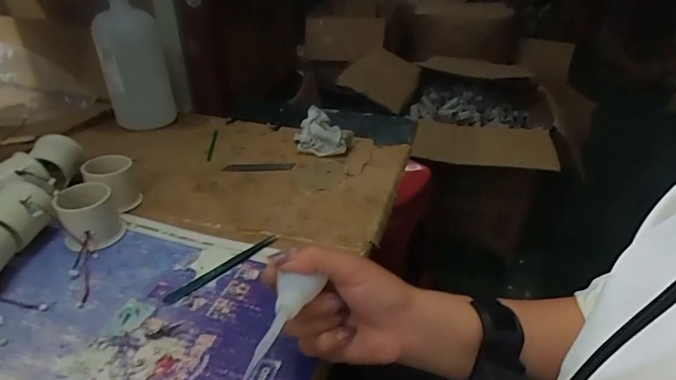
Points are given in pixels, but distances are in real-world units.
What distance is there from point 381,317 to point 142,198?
36.1cm

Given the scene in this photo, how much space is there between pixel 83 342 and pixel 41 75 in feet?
2.125

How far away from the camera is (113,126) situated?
67.1 centimetres

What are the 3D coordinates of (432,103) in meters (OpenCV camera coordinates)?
(0.405, -0.372, 1.806)

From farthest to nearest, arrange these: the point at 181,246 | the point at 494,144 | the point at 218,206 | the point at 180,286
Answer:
the point at 494,144, the point at 218,206, the point at 181,246, the point at 180,286

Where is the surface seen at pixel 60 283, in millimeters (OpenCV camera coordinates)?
(-255, 85, 385)

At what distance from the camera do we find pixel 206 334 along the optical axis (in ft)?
1.136

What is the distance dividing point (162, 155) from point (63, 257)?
0.699ft

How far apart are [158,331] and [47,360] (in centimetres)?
7.9

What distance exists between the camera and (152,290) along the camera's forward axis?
383mm

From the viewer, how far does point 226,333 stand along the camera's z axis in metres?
0.347

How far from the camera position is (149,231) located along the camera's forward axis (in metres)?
0.458

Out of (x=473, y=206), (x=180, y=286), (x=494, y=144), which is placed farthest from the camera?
(x=473, y=206)

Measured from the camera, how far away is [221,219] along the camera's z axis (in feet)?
1.575

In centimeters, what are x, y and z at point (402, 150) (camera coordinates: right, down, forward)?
(9.8, -6.1, 64.3)

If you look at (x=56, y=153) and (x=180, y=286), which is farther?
(x=56, y=153)

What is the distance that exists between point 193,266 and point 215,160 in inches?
8.93

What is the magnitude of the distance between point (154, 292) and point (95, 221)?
104 millimetres

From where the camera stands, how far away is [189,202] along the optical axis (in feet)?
1.678

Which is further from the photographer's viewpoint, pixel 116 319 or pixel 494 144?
pixel 494 144

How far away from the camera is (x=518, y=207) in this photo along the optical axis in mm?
1560

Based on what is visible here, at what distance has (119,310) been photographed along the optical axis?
1.190ft

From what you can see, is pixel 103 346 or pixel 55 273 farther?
pixel 55 273
